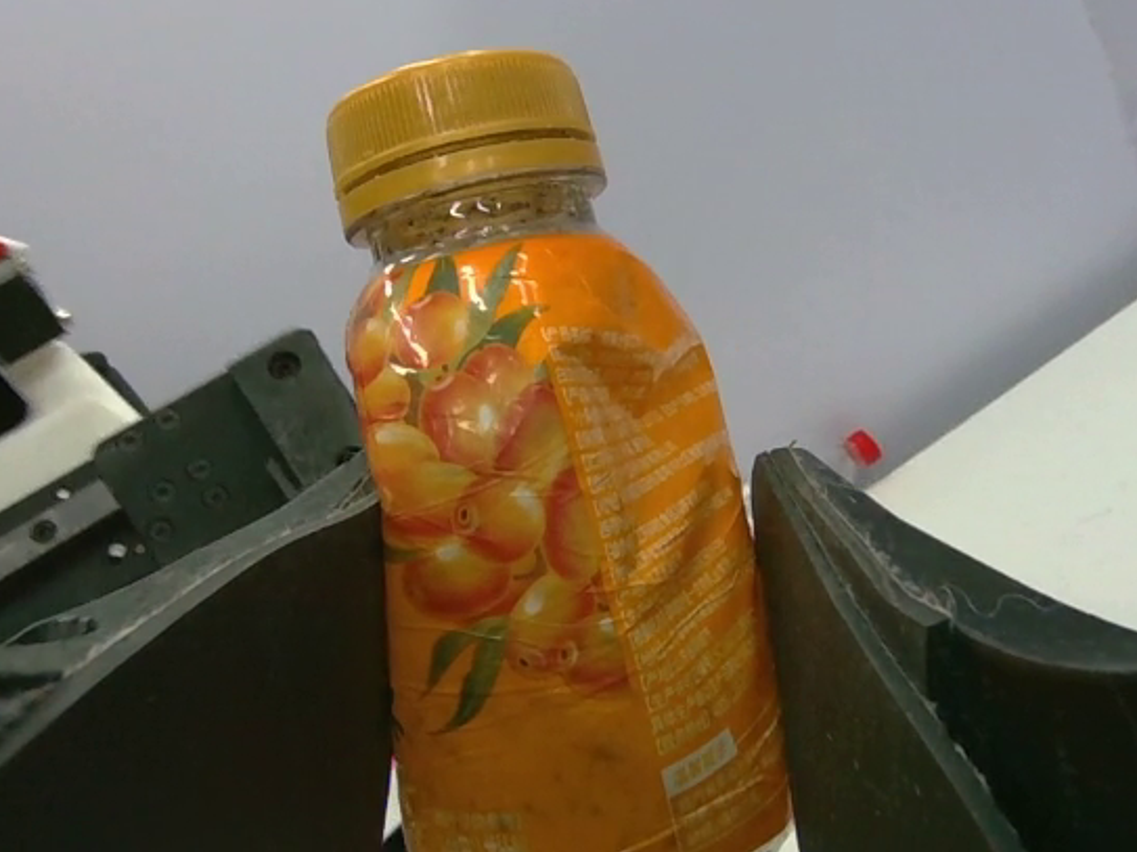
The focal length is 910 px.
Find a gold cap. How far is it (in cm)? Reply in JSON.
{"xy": [472, 116], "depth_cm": 11.8}
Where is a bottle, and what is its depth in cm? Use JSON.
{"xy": [589, 737], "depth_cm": 10.3}
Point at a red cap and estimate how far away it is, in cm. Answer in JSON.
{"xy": [861, 446], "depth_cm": 79.7}
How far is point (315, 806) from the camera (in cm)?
9.1
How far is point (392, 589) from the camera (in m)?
0.110
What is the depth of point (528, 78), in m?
0.123
